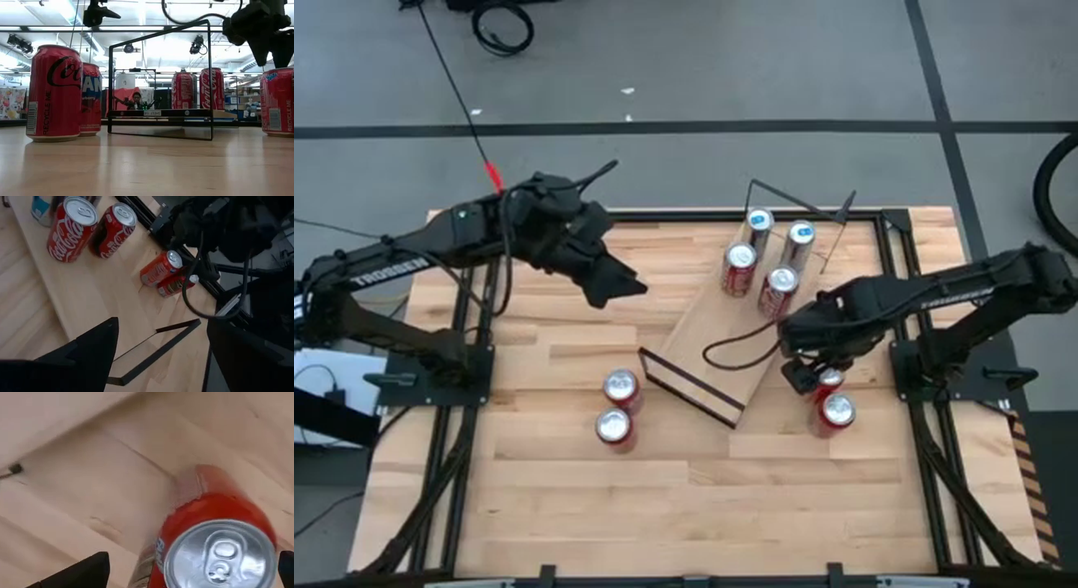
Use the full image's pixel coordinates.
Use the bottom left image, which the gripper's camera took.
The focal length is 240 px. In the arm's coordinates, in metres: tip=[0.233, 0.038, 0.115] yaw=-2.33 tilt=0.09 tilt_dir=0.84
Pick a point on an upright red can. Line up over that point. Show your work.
Upright red can: pixel (217, 564)
Going straight down, the gripper lands at: (197, 559)
Offset right in the picture ≈ 0.009 m
Offset up in the picture ≈ -0.001 m
Picture right, in the arm's axes = (cos(yaw), sin(yaw)) = (cos(-2.33), sin(-2.33)) = (-0.688, -0.725)
Picture up, in the arm's axes = (-sin(yaw), cos(yaw)) = (0.725, -0.688)
Move = offset right × picture right + offset up × picture up = 0.009 × (-0.688, -0.725) + (-0.001) × (0.725, -0.688) = (-0.007, -0.006) m
Target = tip + move = (0.233, 0.038) + (-0.007, -0.006) = (0.226, 0.032) m
Distance to move = √((-0.007)² + (-0.006)²) = 0.009 m
Lined up to begin with (within 0.02 m)? 0.009 < 0.02, so yes
